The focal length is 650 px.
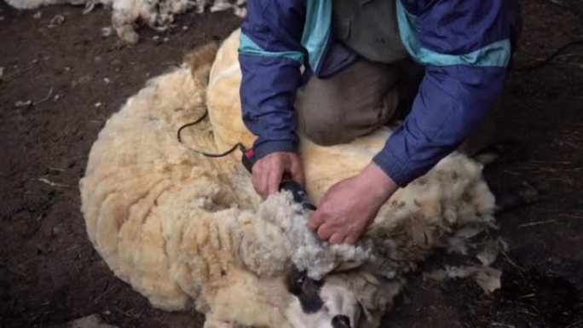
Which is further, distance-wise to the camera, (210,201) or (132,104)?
(132,104)

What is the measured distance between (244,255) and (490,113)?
150cm

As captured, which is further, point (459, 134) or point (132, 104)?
point (132, 104)

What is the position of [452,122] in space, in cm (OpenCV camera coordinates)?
(58, -15, 237)

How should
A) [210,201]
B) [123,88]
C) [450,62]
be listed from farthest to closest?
[123,88] > [210,201] > [450,62]

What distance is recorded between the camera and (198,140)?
129 inches

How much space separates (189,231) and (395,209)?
0.88m

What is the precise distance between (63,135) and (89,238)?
3.30 ft

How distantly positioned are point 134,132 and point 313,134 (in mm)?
880

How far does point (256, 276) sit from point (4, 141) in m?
2.26

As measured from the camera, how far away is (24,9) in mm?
5371

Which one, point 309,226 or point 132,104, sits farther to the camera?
point 132,104

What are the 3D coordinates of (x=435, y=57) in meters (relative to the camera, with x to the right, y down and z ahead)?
(0.53, -0.39, 2.39)

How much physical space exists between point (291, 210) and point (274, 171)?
27 centimetres

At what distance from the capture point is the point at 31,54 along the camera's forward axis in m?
4.85

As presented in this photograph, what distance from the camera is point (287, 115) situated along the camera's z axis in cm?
289

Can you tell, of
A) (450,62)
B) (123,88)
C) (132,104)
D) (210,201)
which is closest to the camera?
(450,62)

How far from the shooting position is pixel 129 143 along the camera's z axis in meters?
3.11

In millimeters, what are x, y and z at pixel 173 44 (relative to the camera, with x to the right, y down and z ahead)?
(-888, -898, 4902)

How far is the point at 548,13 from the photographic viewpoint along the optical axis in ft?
15.7

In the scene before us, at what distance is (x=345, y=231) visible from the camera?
247 cm

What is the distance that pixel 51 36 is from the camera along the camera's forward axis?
5.05m

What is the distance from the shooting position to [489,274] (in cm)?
299
